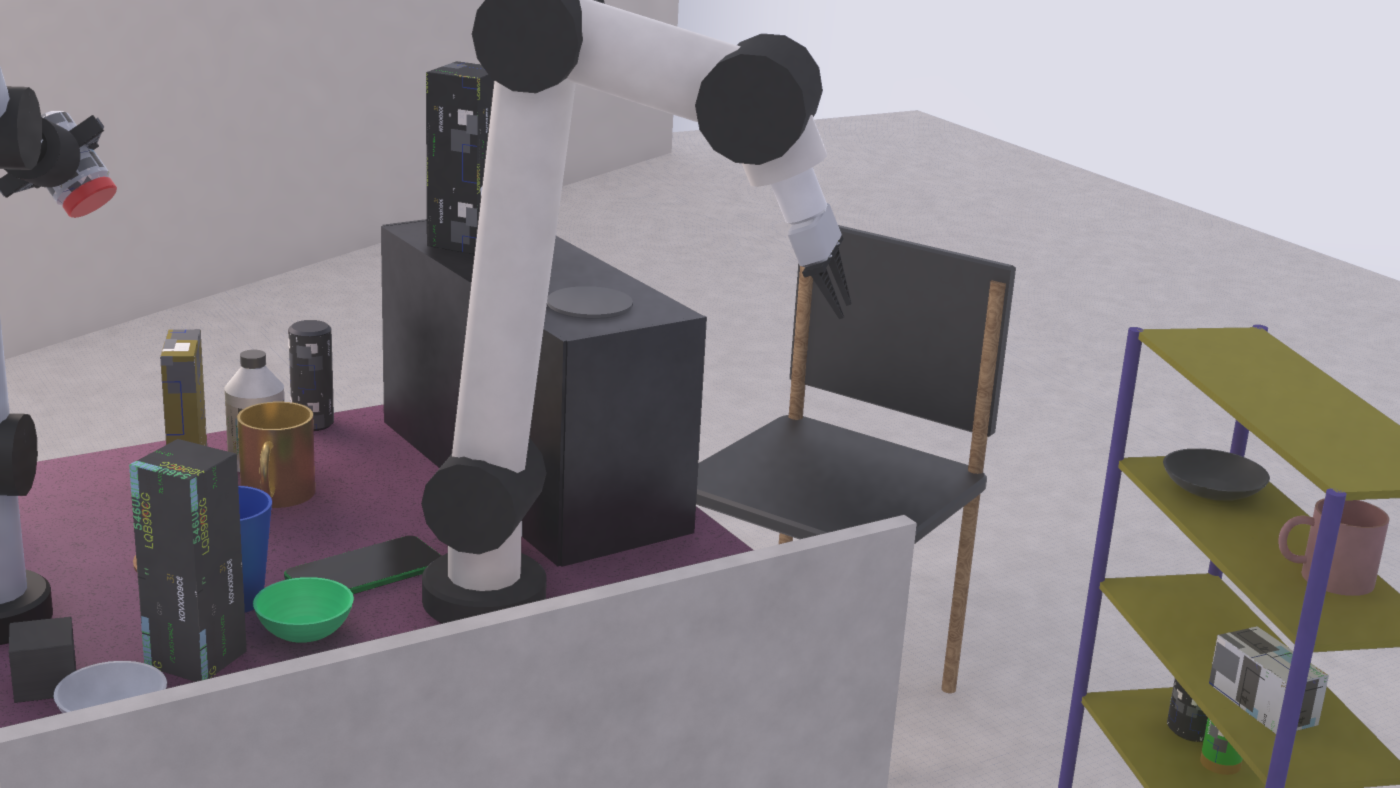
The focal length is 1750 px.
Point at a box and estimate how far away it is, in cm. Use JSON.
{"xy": [189, 559], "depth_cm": 160.9}
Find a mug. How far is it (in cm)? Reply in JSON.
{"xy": [278, 451], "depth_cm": 198.5}
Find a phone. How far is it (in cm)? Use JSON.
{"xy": [371, 564], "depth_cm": 187.9}
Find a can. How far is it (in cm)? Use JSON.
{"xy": [312, 369], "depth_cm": 218.2}
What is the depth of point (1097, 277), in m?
5.820
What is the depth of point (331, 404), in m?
2.220
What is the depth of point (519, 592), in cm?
178.4
